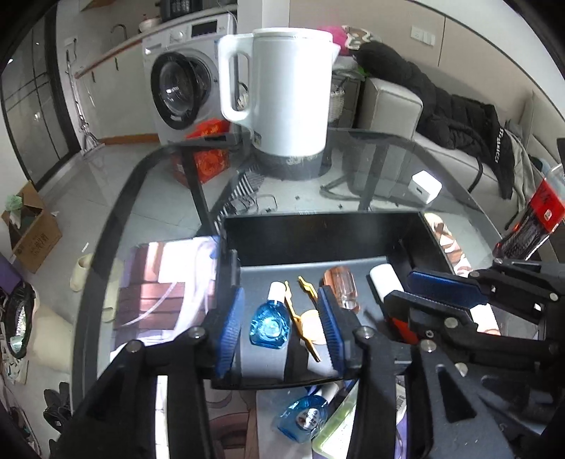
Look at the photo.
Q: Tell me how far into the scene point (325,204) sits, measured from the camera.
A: 28 centimetres or so.
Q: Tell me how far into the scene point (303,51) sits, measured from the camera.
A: 23 centimetres or so.
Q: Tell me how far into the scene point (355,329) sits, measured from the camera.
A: 8 centimetres or so.
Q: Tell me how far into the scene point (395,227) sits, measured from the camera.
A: 18 centimetres or so.
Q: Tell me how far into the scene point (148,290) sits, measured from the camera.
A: 19 centimetres or so.
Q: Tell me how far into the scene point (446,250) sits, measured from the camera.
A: 23 centimetres or so.
